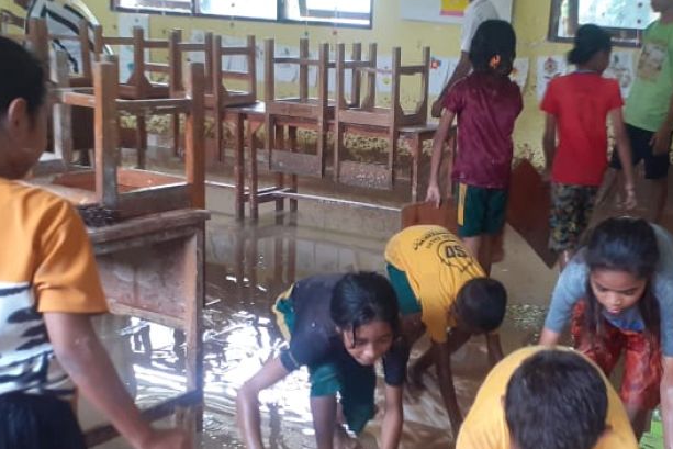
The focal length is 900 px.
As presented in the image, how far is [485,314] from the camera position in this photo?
2397 mm

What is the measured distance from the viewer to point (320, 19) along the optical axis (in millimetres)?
6777

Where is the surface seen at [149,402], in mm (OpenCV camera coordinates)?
(-576, 556, 2930)

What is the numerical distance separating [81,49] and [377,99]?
7.25 ft

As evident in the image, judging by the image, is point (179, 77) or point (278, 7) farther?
point (278, 7)

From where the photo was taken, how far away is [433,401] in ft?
9.90

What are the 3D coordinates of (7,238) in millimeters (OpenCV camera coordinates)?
(-456, 19, 1330)

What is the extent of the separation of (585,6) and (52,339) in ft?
16.5

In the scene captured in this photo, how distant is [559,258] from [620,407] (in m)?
2.66

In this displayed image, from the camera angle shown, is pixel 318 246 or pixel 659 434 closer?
pixel 659 434

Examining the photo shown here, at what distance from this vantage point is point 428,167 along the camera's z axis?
587cm

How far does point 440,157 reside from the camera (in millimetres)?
3723

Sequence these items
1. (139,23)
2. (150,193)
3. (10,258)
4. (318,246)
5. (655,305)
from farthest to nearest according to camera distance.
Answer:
(139,23) → (318,246) → (150,193) → (655,305) → (10,258)

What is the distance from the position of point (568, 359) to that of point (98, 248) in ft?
4.03

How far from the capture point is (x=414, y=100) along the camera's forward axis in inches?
254

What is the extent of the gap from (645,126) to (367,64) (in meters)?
1.74

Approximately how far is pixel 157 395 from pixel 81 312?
1727 mm

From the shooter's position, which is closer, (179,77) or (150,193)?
(150,193)

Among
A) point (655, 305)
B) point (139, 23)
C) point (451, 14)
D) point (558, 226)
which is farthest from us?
point (139, 23)

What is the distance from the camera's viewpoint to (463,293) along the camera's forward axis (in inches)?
96.4

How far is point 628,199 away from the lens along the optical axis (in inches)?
145

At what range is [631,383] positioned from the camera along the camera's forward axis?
233 cm

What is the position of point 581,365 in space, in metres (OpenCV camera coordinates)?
(0.39, 0.22, 1.40)
